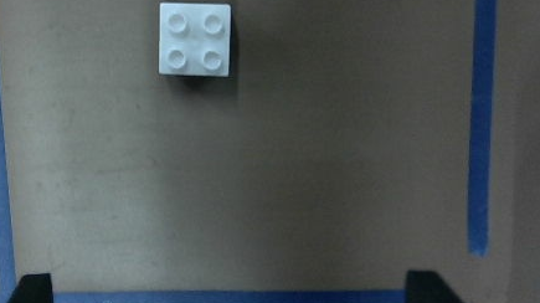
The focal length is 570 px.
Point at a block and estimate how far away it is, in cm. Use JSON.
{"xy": [193, 27], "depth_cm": 27.7}
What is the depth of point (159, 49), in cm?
28.0
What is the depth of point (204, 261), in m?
0.310
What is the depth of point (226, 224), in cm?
30.6
